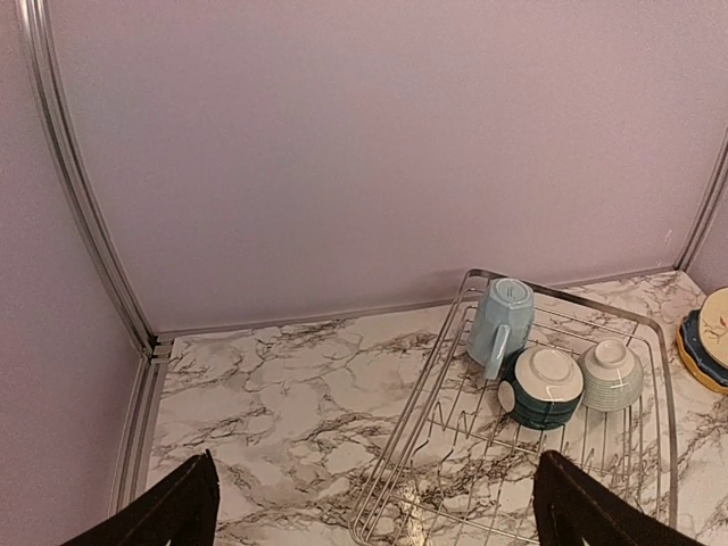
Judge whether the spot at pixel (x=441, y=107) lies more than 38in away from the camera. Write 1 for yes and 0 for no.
0
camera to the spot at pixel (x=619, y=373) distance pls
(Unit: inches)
The camera is 16.3in from the spot at pixel (x=619, y=373).
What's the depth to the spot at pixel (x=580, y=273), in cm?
That's 70.4cm.
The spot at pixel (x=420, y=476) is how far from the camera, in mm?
Approximately 414mm.
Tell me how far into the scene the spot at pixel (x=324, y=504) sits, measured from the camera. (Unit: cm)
Its depth is about 38.6cm.
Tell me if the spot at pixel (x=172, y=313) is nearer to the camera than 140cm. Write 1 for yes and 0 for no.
1
